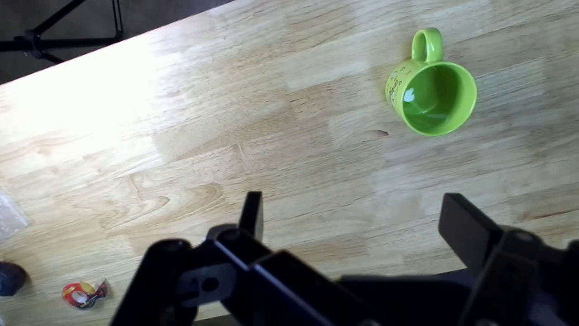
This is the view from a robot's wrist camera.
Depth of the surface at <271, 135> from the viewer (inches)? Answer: About 20.1 in from the camera.
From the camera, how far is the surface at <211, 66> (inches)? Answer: The surface at <211, 66> sits about 18.8 in away.
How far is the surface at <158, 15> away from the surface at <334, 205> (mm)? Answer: roughly 966 mm
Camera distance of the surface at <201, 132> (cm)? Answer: It's 51.6 cm away.
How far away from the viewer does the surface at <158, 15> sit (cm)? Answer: Approximately 112.4 cm.
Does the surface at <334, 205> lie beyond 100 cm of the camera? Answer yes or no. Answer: No
